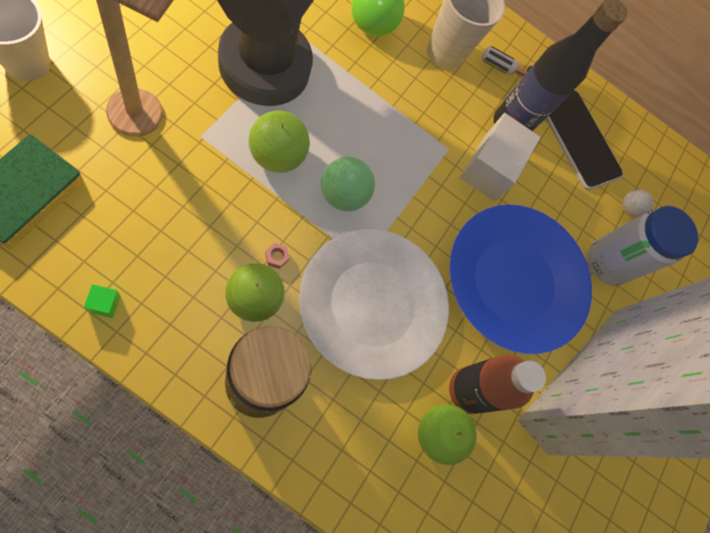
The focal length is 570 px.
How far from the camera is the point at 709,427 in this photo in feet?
1.444

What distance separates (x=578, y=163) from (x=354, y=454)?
0.518 metres

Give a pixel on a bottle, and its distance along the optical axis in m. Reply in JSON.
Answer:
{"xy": [561, 68], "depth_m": 0.680}

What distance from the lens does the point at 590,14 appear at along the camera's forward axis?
0.971m

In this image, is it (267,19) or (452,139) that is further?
(452,139)

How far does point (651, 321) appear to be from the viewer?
64.4 centimetres

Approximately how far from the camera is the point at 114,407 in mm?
1359

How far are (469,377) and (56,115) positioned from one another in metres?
0.573

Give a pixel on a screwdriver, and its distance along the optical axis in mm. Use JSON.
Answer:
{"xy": [501, 61], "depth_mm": 834}

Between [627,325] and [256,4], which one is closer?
[256,4]

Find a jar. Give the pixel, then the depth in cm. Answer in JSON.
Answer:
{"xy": [642, 246], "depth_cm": 68.3}

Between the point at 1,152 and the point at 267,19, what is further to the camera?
the point at 1,152

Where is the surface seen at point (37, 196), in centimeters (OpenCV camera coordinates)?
(-34.6, -7.6, 62.1)

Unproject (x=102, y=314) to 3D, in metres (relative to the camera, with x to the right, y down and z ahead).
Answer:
(-0.274, 0.052, 0.618)

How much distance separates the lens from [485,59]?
838mm

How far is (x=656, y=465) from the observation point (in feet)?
2.361

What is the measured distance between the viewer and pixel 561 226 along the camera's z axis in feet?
2.515

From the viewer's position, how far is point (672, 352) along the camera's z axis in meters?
0.540

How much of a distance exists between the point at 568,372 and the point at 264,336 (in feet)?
1.317

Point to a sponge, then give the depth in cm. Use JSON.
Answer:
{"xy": [32, 187], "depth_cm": 62.2}

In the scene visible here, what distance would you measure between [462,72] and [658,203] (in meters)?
0.349
